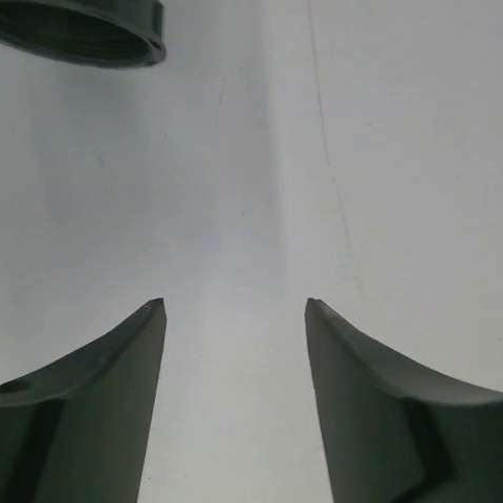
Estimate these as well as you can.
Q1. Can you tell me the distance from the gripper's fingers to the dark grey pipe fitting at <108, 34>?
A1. 12.0 centimetres.

